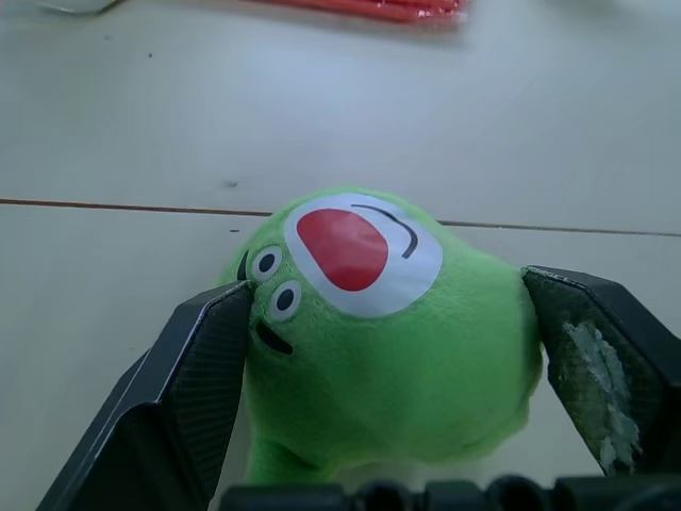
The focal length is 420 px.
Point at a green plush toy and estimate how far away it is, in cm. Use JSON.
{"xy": [383, 341], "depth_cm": 8.4}
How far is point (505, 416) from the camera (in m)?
0.088
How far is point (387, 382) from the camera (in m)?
0.084
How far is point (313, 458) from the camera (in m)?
0.093
